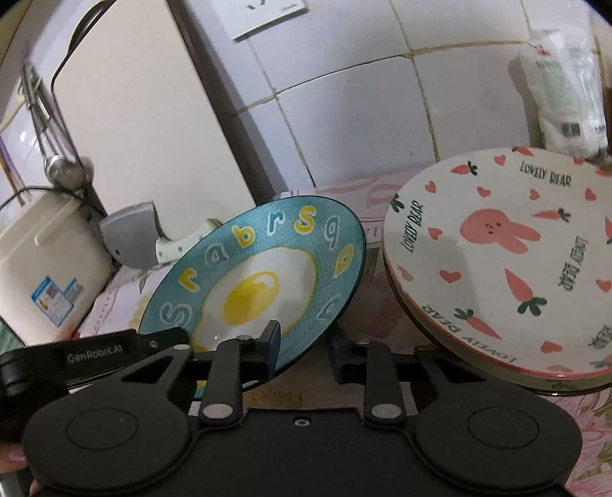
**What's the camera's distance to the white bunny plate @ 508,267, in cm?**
13.3 centimeters

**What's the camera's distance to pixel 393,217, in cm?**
16.8 centimeters

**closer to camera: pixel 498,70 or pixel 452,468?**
Pixel 452,468

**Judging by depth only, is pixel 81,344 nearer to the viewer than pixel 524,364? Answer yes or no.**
No

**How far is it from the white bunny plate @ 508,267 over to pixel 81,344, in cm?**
22.3 centimeters

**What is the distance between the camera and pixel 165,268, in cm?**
33.2 centimeters

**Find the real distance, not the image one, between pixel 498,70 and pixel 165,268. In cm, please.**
45.0 centimeters

